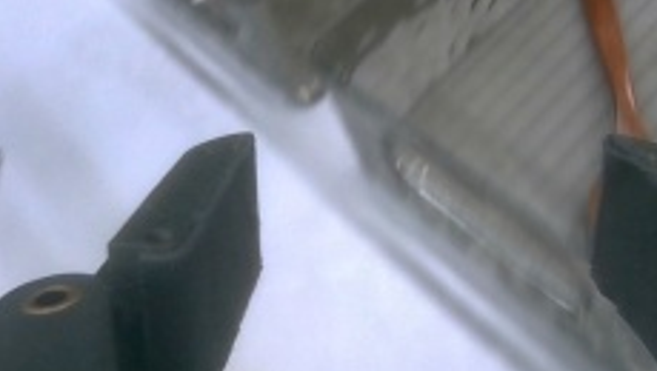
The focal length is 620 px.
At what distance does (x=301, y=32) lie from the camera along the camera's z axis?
0.26 metres

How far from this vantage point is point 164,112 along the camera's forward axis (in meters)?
0.32

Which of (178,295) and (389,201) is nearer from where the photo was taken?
(178,295)

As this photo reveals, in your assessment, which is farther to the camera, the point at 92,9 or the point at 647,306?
the point at 92,9

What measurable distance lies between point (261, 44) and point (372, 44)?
55 millimetres

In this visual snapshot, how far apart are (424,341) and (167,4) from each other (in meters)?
0.24

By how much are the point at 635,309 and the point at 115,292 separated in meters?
0.07

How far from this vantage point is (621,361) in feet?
0.67

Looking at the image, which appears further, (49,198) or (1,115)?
(1,115)

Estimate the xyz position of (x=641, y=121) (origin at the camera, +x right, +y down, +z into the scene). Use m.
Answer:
(0.129, -0.026, 0.246)

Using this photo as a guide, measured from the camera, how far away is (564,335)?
221 millimetres

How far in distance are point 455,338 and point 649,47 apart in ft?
0.51

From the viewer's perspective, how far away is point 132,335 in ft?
0.23

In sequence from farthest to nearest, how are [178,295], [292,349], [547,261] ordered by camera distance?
[292,349] > [547,261] > [178,295]

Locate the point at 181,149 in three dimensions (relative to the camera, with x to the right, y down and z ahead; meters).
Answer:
(-0.071, -0.018, 0.307)

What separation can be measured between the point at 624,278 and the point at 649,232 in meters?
0.01

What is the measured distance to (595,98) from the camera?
25.8 centimetres

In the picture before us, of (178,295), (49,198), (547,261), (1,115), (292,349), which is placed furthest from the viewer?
(1,115)

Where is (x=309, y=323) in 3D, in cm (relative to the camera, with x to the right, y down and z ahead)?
(-0.7, 5.4, 25.0)

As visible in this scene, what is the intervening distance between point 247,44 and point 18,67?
0.16 meters

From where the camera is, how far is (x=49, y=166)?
0.32 metres

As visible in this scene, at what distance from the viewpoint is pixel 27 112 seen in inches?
13.56

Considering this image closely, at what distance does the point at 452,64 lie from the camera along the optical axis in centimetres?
28.4
